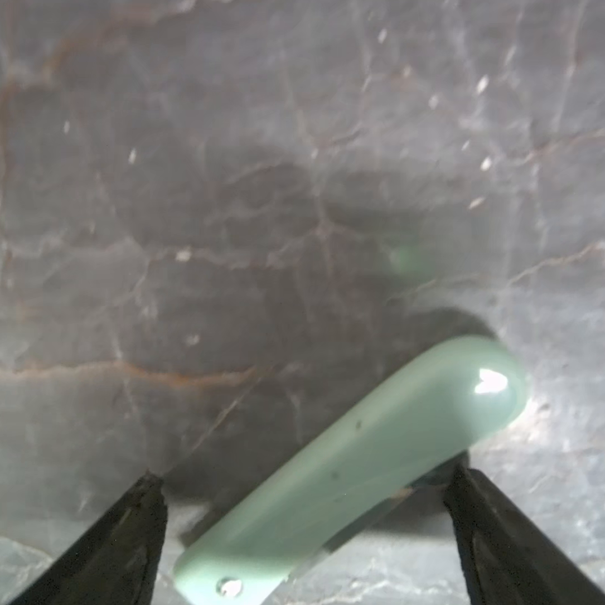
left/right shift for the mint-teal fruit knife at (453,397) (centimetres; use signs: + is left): -3
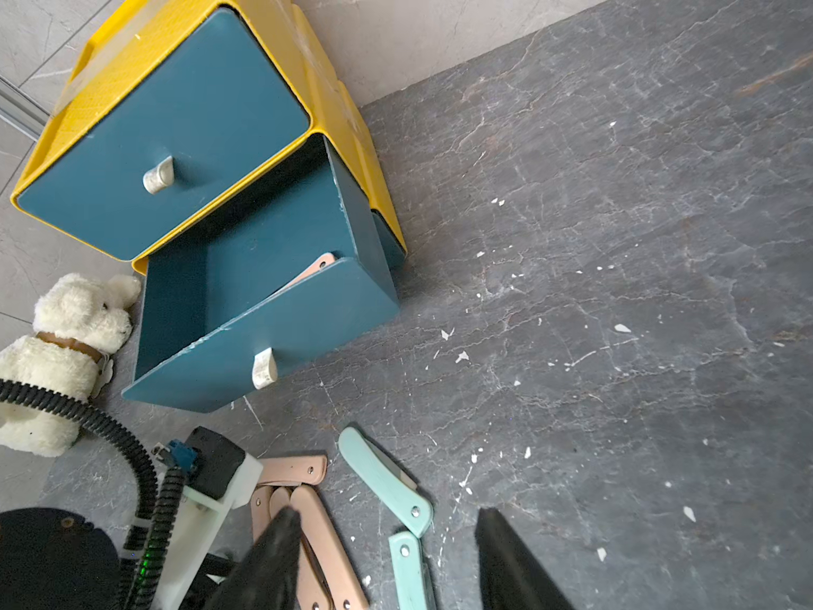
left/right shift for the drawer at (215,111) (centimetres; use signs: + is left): 10
